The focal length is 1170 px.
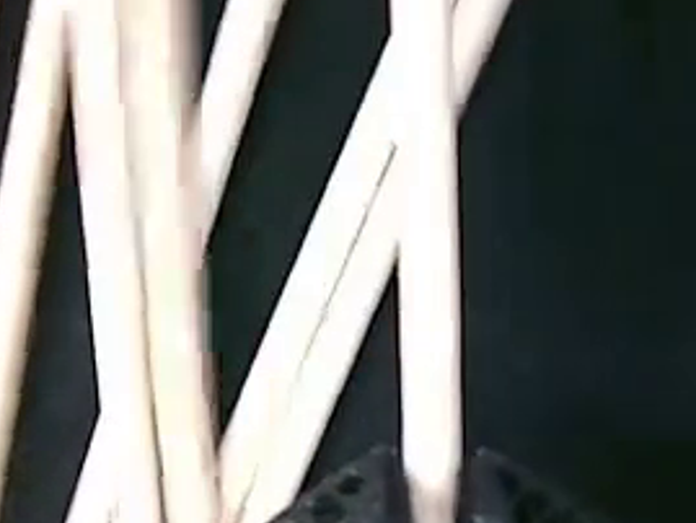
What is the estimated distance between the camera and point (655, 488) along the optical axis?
147 millimetres

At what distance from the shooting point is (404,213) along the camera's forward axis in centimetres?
14.4

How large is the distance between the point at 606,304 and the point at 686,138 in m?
0.023

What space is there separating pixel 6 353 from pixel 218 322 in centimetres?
2.5

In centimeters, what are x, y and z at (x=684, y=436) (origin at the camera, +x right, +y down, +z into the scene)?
(4.3, 2.3, 14.7)

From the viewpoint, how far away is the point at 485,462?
0.130 metres

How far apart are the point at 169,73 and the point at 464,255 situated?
42 mm

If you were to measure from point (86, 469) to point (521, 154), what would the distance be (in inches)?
2.66

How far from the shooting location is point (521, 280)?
14.8 cm

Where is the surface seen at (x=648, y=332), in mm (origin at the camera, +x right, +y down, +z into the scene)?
(38, 9, 147)

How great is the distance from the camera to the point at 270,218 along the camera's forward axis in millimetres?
151

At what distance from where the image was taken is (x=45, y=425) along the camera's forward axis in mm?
153

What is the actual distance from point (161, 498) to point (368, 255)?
41 millimetres

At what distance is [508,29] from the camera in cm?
14.8

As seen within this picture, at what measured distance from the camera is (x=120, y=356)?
0.151 metres

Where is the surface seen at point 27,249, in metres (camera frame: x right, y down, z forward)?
(-0.038, -0.001, 0.150)

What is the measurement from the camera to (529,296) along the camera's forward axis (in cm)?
14.8
